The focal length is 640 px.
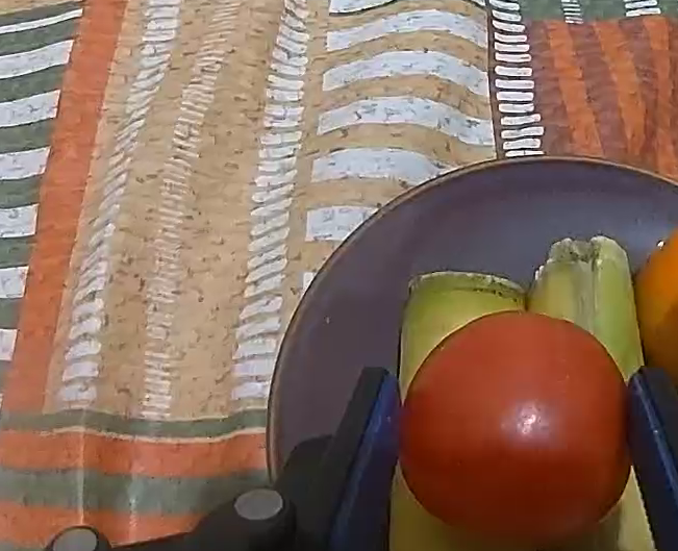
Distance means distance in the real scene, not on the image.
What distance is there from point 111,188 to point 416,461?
0.158 meters

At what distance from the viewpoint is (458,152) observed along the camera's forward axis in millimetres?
239

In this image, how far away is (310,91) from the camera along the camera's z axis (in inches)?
10.00

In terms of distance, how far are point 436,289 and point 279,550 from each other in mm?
110

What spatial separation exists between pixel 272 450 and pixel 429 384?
0.072 metres

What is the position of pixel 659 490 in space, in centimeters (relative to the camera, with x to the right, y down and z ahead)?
(4.5, 3.3, 8.2)

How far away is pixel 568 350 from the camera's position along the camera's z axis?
11.2 centimetres

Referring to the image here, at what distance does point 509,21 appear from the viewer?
27.2cm

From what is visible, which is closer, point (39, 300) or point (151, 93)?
point (39, 300)

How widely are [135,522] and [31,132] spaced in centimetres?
15.5

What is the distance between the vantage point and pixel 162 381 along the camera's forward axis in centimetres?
20.1

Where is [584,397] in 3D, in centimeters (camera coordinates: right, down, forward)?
(4.2, 2.2, 10.6)

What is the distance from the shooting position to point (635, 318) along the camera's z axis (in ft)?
0.552

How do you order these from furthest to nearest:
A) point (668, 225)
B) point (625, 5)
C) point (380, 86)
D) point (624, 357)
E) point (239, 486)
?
point (625, 5)
point (380, 86)
point (668, 225)
point (239, 486)
point (624, 357)

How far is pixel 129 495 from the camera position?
18.2 centimetres

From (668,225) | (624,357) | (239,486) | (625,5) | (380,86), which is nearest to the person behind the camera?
(624,357)

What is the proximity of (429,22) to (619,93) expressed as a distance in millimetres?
86

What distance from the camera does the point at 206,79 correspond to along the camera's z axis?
0.788ft

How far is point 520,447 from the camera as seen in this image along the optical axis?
0.104m

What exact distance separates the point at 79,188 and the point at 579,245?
17.9cm

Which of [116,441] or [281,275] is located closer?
[116,441]

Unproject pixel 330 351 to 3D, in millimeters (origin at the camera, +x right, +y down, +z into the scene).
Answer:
(-3, 22, 186)

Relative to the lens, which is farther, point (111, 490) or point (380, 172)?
point (380, 172)
